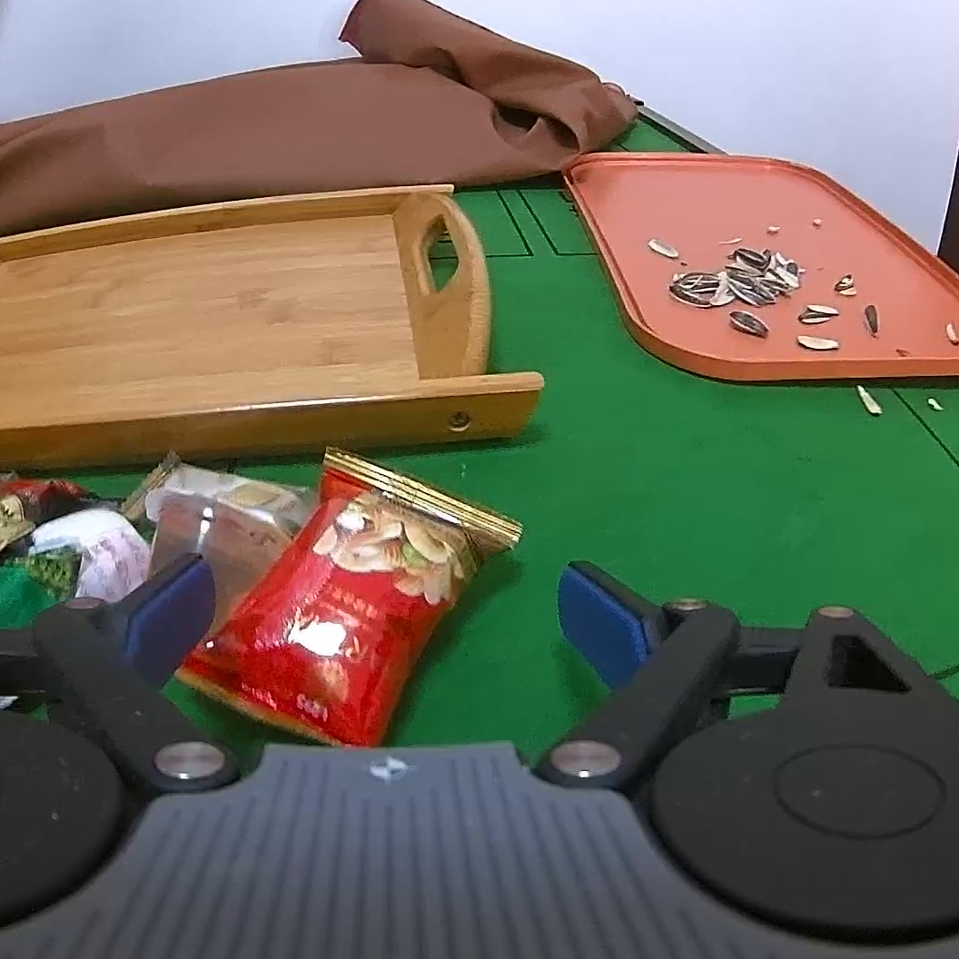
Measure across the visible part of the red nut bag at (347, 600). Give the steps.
Actual size ≈ 4.4 cm
Edge pixels: (282, 556), (421, 650)
Size in the image = sqrt((421 - 282)^2 + (650 - 556)^2) = 168 px
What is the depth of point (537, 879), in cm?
4.1
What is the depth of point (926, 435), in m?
0.240
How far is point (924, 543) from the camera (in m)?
0.191
